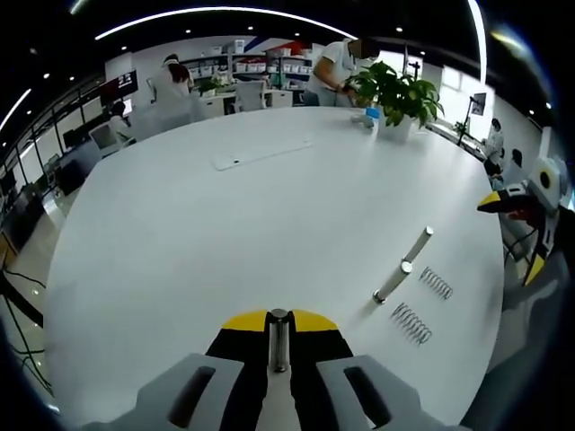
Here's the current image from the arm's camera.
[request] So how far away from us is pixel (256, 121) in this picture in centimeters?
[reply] 70.0 cm
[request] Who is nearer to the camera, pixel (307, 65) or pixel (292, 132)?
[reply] pixel (292, 132)
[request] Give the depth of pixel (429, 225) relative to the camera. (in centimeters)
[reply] 25.7 cm
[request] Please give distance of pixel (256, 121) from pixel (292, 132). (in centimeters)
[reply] 22.4 cm
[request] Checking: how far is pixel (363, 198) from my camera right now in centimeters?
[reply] 30.5 cm
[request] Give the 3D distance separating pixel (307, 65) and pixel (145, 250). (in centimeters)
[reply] 589.0 cm
